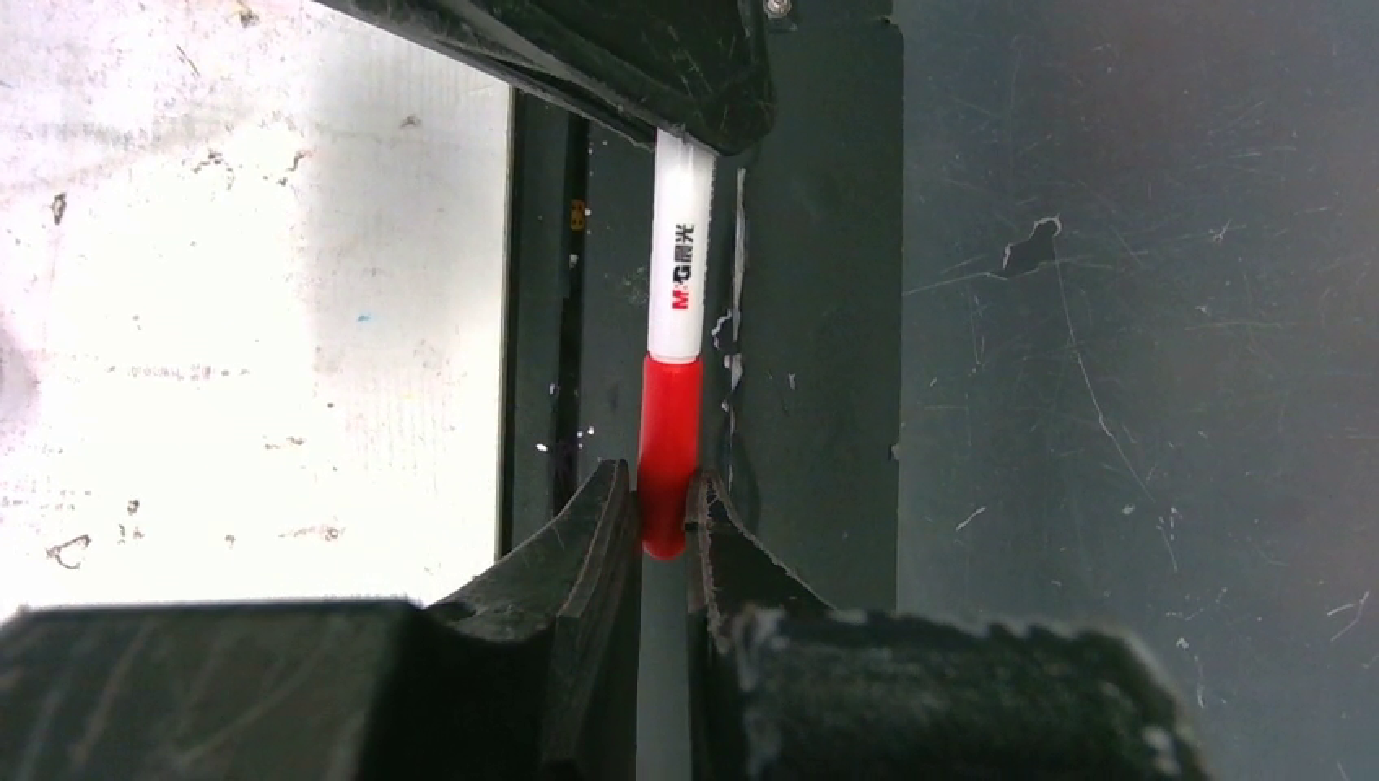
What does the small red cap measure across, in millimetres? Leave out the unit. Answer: 11
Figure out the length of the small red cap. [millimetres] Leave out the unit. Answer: 36
